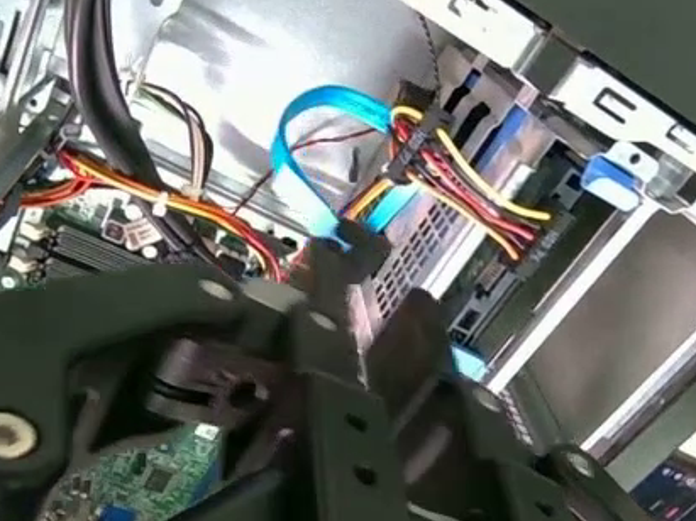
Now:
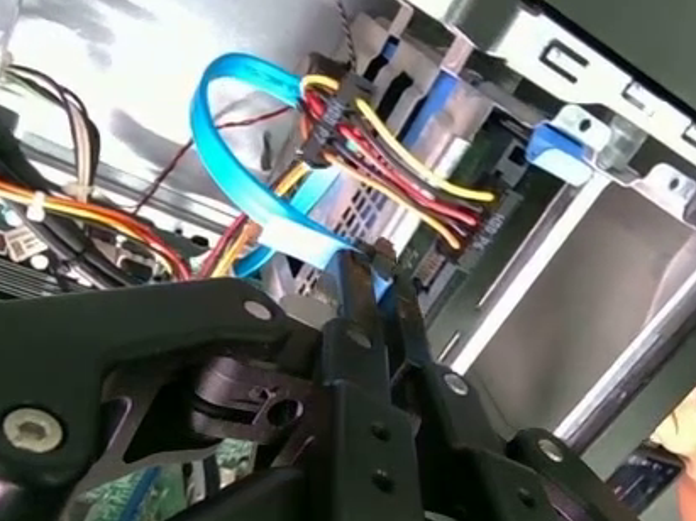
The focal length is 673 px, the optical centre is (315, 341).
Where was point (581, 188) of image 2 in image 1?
[631, 213]
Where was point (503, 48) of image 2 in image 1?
[562, 93]
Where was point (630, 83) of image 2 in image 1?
[674, 126]
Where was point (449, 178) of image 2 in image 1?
[513, 199]
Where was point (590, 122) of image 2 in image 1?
[639, 156]
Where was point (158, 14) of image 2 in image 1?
[268, 41]
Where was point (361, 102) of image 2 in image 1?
[441, 131]
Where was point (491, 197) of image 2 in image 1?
[548, 216]
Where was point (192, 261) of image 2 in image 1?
[282, 259]
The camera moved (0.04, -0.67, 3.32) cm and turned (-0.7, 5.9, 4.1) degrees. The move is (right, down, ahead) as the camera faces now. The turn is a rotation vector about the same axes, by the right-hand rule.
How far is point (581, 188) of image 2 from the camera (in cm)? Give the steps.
Match in image 1: (631, 213)
Lens distortion: small
Corrected for the turn = (631, 213) rotated by (0.7, -5.9, -4.1) degrees = (541, 191)
Disparity in x = 541 - 581 = -40 px
Pixels from centre = 541 - 315 = 226 px
Depth = (focal length * move right - pixels from centre * move ahead) / disparity = (673 * 0.04 - 226 * 3.32) / (-40) = (26.92 - 750.32) / (-40) = -723.4 / (-40) = 18.1 cm
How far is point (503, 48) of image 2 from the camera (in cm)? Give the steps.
Match in image 1: (562, 93)
Lens distortion: small
Corrected for the turn = (562, 93) rotated by (0.7, -5.9, -4.1) degrees = (469, 77)
Disparity in x = 469 - 503 = -34 px
Pixels from centre = 469 - 315 = 154 px
Depth = (focal length * move right - pixels from centre * move ahead) / disparity = (673 * 0.04 - 154 * 3.32) / (-34) = (26.92 - 511.28) / (-34) = -484.36 / (-34) = 14.2 cm
